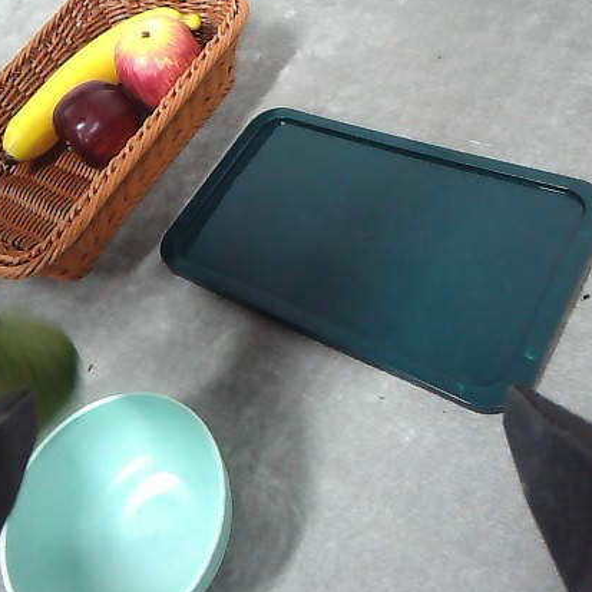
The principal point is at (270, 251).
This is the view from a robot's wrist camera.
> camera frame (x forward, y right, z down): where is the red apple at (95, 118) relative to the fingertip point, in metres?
(0.369, -0.134, -0.131)
